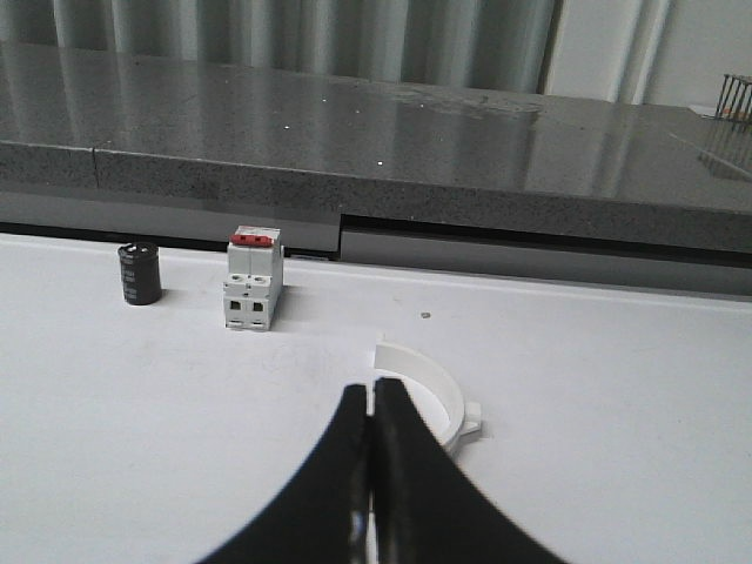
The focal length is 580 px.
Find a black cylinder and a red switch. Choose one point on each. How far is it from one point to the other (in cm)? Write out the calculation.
Black cylinder: pixel (142, 274), depth ≈ 47.1 cm
Red switch: pixel (253, 279), depth ≈ 45.7 cm
Offset in the image plane ≈ 9.2 cm
Depth offset = 47.1 − 45.7 = 1.4 cm
Total distance = √(offset in the image plane² + depth offset²) = √(9.2² + 1.4²) = 9.3 cm
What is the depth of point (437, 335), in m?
0.488
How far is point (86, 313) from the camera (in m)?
0.473
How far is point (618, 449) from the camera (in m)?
0.382
